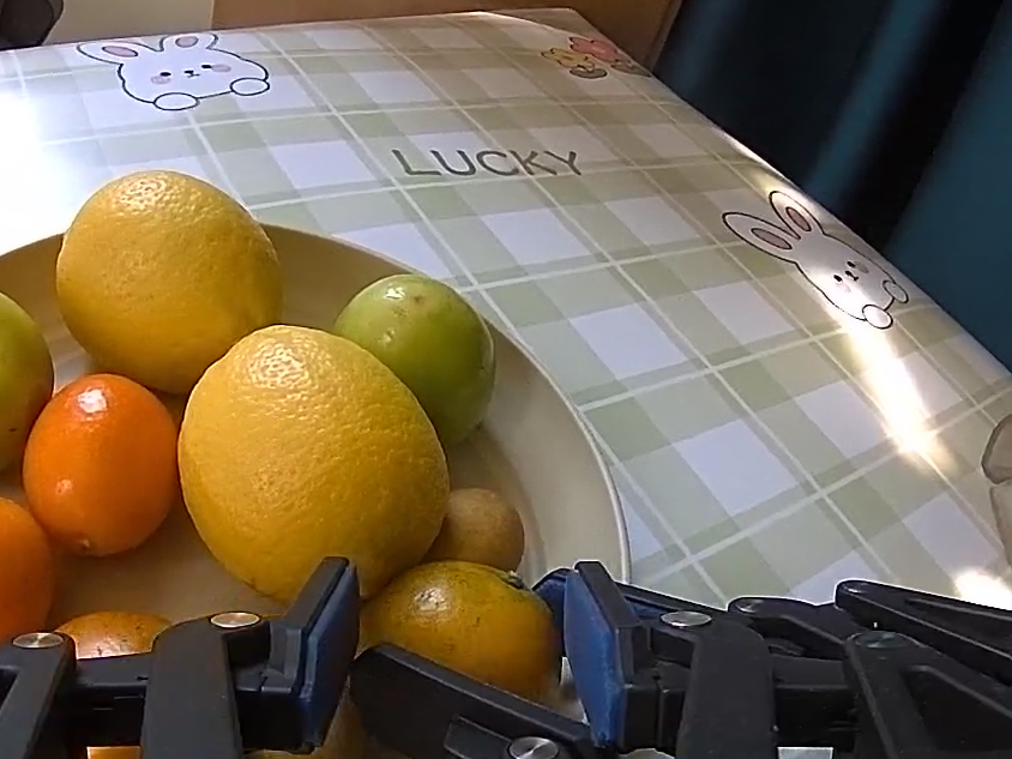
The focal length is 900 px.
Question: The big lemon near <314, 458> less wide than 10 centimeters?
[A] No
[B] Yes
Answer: B

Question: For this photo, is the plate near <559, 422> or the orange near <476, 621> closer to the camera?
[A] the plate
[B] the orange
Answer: B

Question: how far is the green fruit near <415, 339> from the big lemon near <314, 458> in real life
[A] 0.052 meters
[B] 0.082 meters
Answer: A

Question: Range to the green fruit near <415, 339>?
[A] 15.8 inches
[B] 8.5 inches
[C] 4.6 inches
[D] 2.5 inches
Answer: B

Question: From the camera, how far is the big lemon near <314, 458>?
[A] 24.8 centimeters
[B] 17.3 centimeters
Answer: B

